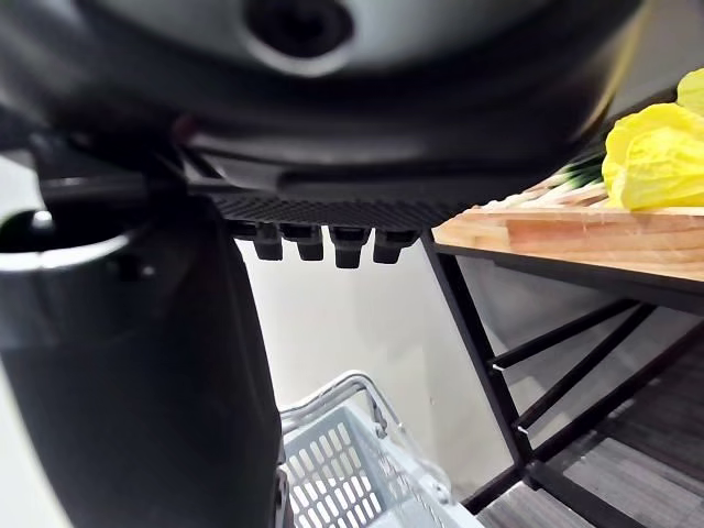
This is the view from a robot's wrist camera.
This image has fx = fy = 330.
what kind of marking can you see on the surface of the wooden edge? it has natural wood grain lines running along it.
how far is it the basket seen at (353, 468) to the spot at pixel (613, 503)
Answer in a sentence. The real-world distance between the basket seen at (353, 468) and the spot at pixel (613, 503) is approximately 23.8 in.
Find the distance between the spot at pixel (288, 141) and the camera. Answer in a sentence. Measured from the camera, the spot at pixel (288, 141) is 2.0 in away.
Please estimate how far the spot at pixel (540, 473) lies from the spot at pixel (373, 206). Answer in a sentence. As the crow flies, the spot at pixel (540, 473) to the spot at pixel (373, 206) is 39.6 in.
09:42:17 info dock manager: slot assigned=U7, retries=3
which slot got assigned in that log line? the assigned slot is U7.
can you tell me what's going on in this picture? it's a close view past black gripper parts, with a pale plastic basket below and a wood-topped table on the right holding something yellow and leafy-looking.
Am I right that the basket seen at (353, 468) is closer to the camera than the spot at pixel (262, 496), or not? no
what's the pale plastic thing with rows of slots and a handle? a shopping basket
